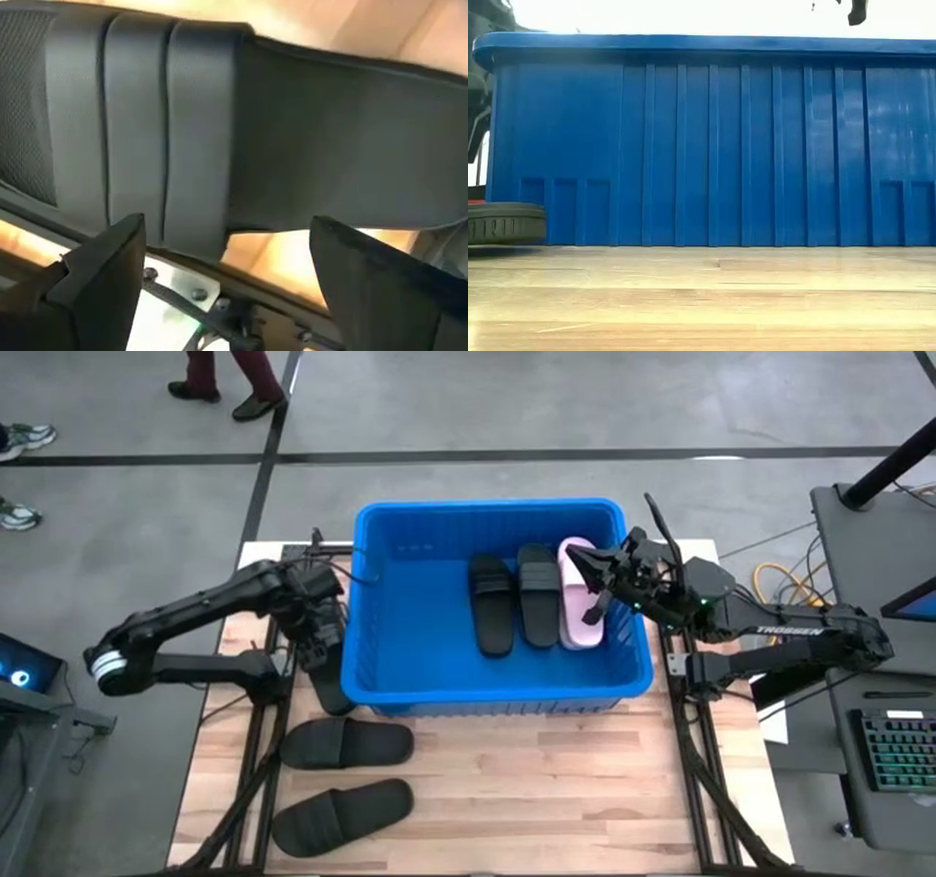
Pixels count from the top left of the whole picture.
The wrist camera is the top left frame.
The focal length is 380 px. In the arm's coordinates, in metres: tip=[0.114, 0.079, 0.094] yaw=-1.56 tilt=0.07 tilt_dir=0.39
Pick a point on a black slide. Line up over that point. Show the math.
Black slide: pixel (215, 138)
Spot straight below the gripper: (223, 173)
Offset right in the picture: about -0.004 m
Offset up in the picture: about 0.015 m
Picture right, in the arm's axes = (cos(yaw), sin(yaw)) = (cos(-1.56), sin(-1.56)) = (0.011, -1.000)
Picture up, in the arm's axes = (-sin(yaw), cos(yaw)) = (1.000, 0.011)
Move = offset right * picture right + offset up * picture up = -0.004 * (0.011, -1.000) + 0.015 * (1.000, 0.011) = (0.015, 0.004) m
Target = tip + move = (0.114, 0.079) + (0.015, 0.004) = (0.129, 0.083) m
Length of the move = sqrt(0.015^2 + 0.004^2) = 0.016 m
Already lined up (within 0.02 m)? 0.016 < 0.02, so yes
